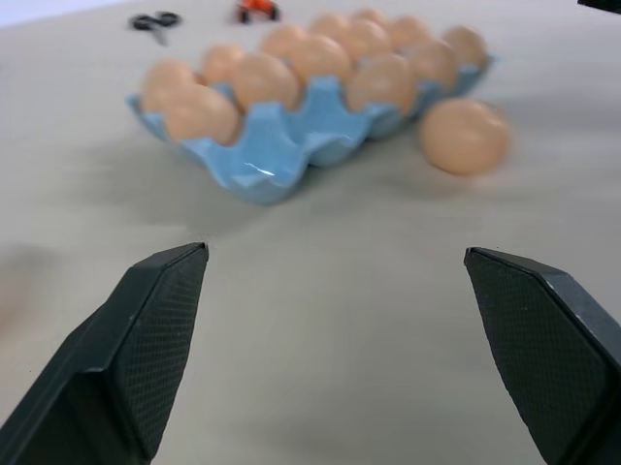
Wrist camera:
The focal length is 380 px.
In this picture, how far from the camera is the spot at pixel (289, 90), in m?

0.236 m.

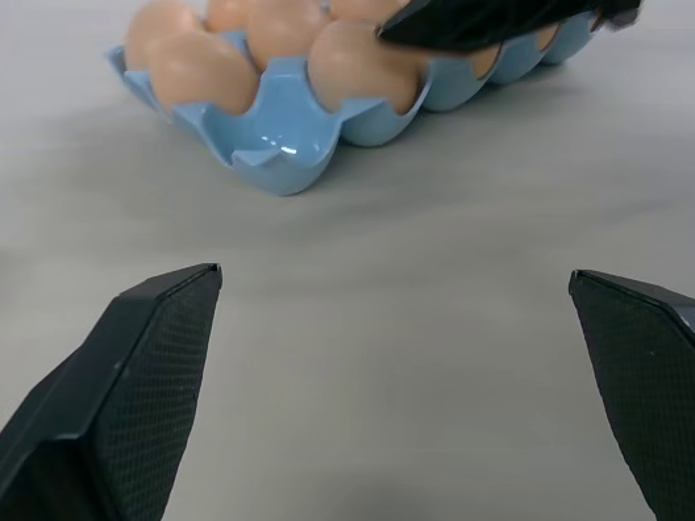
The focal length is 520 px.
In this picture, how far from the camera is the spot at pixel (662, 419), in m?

0.071 m.

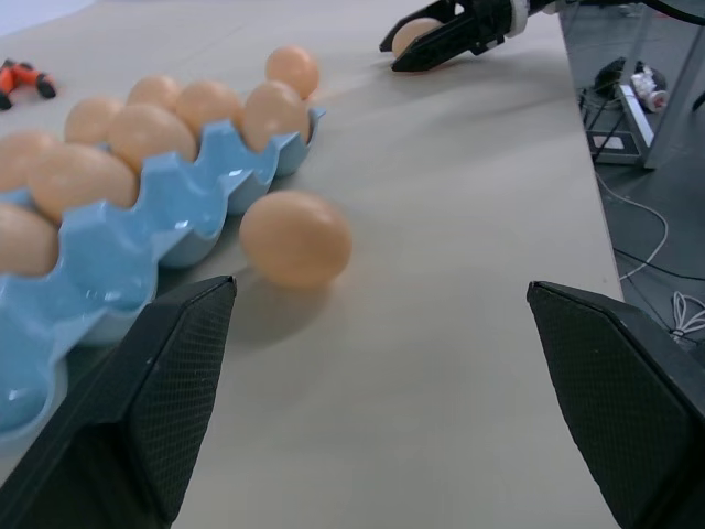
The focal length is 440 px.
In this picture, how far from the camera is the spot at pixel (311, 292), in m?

0.194 m.

